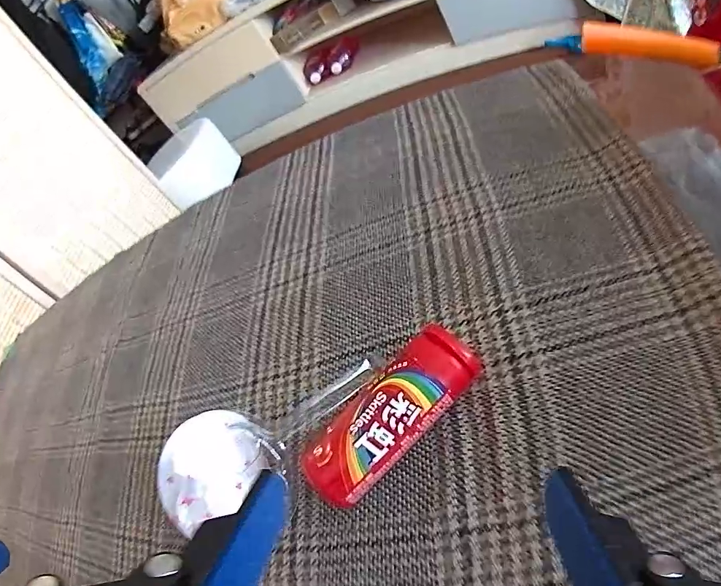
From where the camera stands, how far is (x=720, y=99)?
20.9 centimetres

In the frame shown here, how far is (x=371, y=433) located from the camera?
0.18 m

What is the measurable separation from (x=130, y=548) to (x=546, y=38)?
150.2 cm

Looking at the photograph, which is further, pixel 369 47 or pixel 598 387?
pixel 369 47

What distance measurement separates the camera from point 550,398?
18.1cm

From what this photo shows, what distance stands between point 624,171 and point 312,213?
0.23 meters

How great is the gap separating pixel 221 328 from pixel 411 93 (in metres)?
1.19

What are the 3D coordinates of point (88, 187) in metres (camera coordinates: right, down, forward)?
(-0.674, -0.285, 0.949)

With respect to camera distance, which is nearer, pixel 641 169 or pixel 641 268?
pixel 641 268

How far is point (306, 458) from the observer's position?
0.629 ft

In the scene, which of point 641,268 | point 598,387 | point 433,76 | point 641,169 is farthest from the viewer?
point 433,76

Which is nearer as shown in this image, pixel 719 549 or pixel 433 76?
pixel 719 549

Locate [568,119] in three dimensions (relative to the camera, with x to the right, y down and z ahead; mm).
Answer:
(147, -134, 290)

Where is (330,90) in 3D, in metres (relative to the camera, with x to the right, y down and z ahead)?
(-0.110, -0.668, 1.374)

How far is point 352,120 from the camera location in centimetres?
135.1

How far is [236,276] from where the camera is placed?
1.169ft

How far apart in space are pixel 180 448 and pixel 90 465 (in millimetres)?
218

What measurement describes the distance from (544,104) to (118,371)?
43.3 cm

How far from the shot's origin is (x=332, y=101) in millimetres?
1401

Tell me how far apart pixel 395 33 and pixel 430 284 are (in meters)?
1.50

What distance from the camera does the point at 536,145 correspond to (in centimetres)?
28.7

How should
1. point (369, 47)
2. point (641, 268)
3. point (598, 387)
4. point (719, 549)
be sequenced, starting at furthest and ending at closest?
point (369, 47) → point (641, 268) → point (598, 387) → point (719, 549)

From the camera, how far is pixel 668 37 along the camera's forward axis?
0.20 metres
